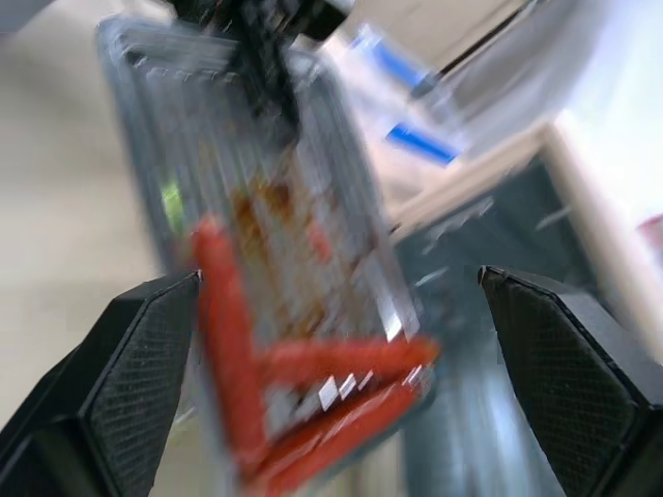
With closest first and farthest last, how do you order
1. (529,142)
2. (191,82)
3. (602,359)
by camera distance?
(602,359) < (191,82) < (529,142)

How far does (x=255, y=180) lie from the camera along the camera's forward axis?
0.644ft

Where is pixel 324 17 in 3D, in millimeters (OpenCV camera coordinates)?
(-1, -127, 224)

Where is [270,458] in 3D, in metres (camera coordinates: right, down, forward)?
(-0.018, 0.068, 0.132)

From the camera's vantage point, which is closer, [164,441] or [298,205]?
[164,441]

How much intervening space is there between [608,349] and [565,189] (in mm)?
211

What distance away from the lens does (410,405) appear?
0.182 metres

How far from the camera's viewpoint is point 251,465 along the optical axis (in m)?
0.126

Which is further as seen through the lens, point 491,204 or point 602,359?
point 491,204

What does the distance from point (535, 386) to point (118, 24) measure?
0.181m

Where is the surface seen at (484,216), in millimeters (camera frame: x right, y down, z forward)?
(120, -24, 311)

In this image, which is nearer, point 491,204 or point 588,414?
point 588,414

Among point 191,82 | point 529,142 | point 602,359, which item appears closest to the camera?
point 602,359

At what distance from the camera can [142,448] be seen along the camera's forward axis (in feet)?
0.222

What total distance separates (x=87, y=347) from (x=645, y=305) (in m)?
0.214

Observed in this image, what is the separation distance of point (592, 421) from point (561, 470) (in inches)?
0.57

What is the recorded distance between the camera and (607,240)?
0.206m

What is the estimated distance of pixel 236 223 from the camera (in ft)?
0.601

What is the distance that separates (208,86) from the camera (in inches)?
7.61

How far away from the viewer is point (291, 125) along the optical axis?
0.209 meters

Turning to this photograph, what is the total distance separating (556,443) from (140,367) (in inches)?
2.90

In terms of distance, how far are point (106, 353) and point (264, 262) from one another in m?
0.125

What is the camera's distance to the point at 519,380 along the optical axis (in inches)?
3.39
